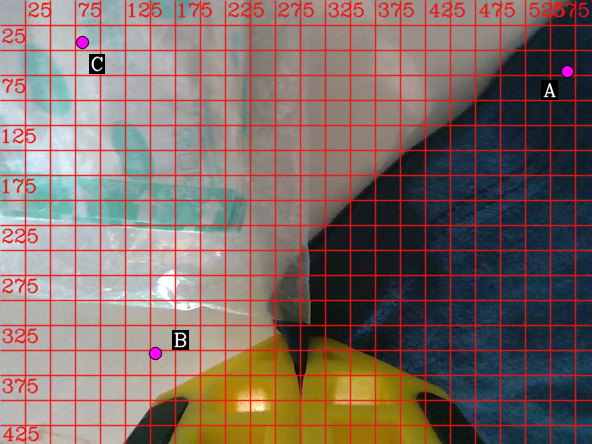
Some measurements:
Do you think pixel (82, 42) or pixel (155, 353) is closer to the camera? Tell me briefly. Pixel (82, 42), I think.
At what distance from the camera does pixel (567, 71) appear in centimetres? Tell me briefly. About 7.0cm from the camera.
